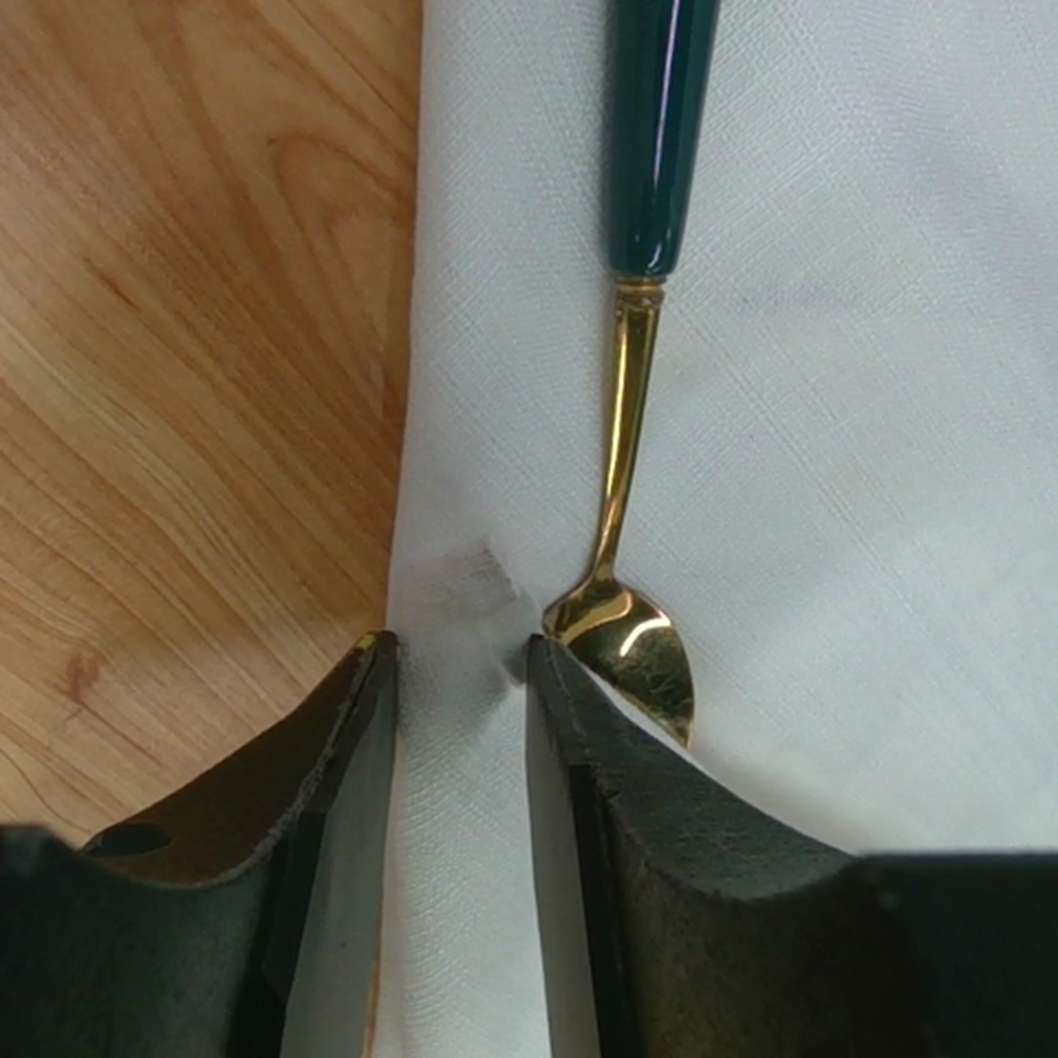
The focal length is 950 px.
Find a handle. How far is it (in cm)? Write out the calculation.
Position in the image: (638, 56)
Endpoints: (610, 136), (698, 139)
Span in the image = sqrt((698 - 610)^2 + (139 - 136)^2) = 88 px
Actual span ≈ 1.3 cm
Distance = focal length * actual span / span in the image = 950 * 1.3 / 88 = 14.0 cm
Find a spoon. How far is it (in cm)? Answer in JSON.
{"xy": [605, 618], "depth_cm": 17.4}
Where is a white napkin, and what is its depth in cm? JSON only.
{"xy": [1008, 512], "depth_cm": 20.1}
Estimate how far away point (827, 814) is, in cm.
22.2
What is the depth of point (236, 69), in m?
0.12
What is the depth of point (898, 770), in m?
0.22
